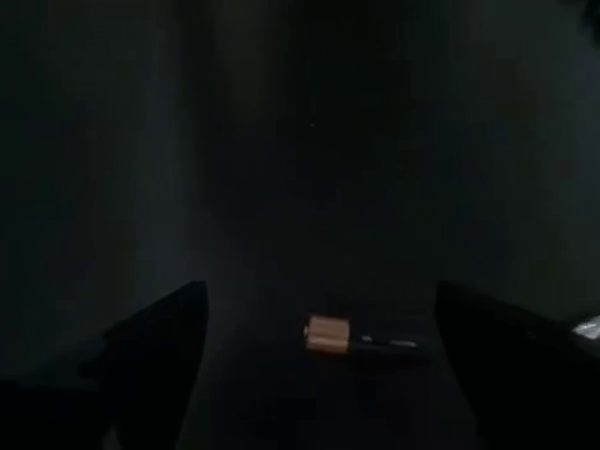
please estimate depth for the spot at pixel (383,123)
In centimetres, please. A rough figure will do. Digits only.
21

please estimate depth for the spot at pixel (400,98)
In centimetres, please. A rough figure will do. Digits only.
21

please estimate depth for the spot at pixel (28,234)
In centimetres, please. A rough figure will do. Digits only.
18

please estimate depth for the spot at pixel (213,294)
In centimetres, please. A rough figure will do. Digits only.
17

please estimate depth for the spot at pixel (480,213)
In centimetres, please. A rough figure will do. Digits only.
19

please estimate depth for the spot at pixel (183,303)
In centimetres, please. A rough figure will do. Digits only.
9

